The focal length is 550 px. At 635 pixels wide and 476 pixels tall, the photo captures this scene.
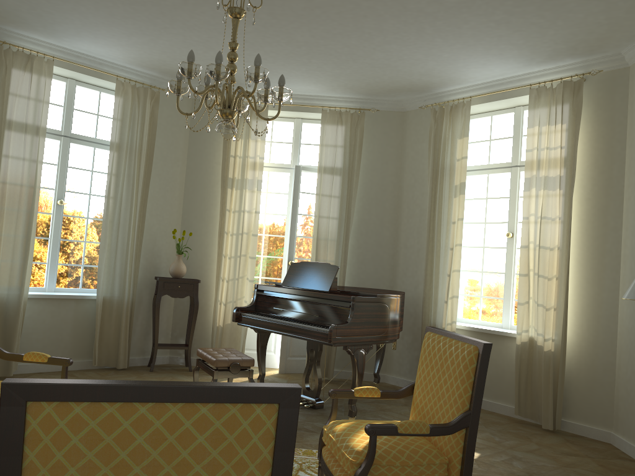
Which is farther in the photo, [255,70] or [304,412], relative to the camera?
[304,412]

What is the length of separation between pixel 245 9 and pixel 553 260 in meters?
3.71

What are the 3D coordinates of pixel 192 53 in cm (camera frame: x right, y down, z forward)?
(-70, -104, 309)

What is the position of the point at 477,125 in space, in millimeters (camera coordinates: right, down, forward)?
(1950, -1369, 6690)

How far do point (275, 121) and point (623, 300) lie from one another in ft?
15.6

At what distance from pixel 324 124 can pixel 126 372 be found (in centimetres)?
384

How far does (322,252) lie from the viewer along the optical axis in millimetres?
6876

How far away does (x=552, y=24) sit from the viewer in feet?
15.4

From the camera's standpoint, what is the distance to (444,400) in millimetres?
2765

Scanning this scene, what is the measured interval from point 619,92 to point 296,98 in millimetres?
3721

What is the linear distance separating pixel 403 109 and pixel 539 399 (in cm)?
385

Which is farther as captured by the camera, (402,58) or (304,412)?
(402,58)

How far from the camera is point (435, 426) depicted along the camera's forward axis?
2.51 m

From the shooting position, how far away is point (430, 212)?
6.44 metres

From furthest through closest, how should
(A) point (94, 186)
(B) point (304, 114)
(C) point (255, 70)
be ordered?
(B) point (304, 114)
(A) point (94, 186)
(C) point (255, 70)

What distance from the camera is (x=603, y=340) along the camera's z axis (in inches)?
202

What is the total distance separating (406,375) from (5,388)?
19.7 ft

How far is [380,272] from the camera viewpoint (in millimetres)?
7049

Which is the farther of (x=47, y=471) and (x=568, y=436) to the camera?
(x=568, y=436)

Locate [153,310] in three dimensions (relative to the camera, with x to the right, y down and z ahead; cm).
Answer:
(-203, 90, 682)

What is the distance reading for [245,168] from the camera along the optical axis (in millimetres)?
7037

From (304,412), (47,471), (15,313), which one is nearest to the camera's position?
(47,471)

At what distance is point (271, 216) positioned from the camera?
294 inches
